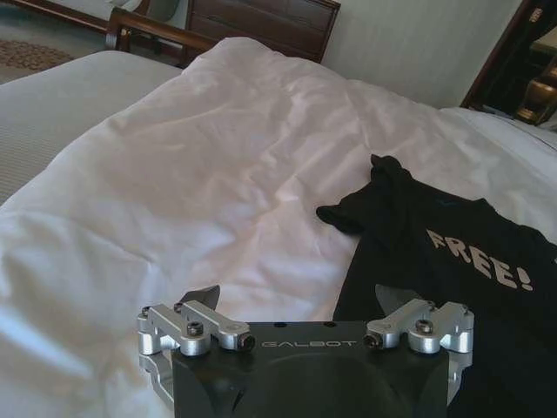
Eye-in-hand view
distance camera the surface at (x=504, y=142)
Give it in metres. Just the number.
1.27
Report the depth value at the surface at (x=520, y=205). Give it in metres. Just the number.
0.77
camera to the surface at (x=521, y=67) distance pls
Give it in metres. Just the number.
3.00
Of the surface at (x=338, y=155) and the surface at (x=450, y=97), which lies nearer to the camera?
surface at (x=338, y=155)
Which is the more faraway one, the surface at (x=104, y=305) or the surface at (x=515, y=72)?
surface at (x=515, y=72)
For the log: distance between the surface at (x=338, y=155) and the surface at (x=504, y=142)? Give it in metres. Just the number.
0.94
